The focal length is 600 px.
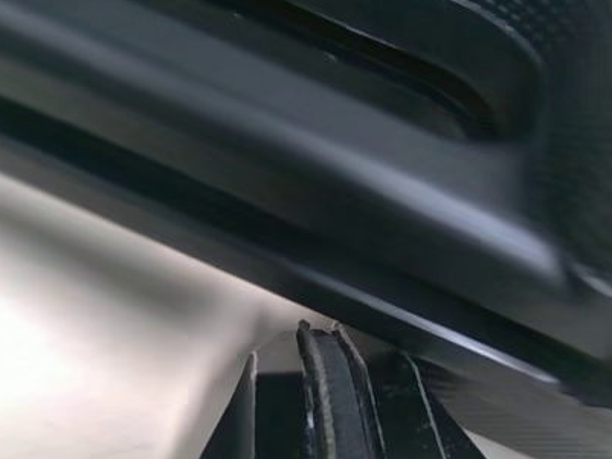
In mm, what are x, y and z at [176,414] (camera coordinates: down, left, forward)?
(28, 20, 90)

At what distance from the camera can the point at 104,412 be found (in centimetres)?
8.8

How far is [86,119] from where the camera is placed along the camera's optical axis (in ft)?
0.205

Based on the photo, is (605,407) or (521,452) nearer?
(605,407)

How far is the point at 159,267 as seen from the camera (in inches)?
3.99

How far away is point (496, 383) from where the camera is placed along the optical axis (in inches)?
2.74

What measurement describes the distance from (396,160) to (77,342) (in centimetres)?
6.2

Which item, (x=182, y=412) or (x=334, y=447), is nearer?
(x=334, y=447)

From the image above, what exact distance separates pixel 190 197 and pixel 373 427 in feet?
0.107

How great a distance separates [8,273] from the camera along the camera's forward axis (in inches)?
3.78

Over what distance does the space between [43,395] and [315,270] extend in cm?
5.0

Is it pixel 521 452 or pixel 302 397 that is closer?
pixel 302 397

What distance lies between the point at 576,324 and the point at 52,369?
0.073 m

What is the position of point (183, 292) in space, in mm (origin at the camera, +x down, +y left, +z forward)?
(11, 21, 100)

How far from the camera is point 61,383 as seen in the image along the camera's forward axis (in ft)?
0.292

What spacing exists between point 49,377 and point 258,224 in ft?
0.154

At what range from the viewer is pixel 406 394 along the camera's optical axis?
2.70 inches

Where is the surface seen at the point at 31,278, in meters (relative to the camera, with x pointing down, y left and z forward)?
(0.008, 0.045, 0.096)

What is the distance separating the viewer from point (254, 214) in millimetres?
66

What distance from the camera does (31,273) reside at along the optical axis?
9.7cm
